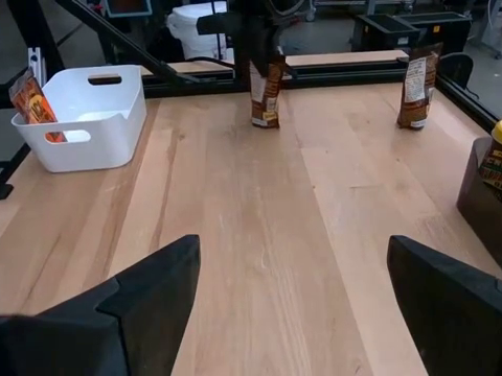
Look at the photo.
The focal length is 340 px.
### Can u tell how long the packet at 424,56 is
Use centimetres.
12.1

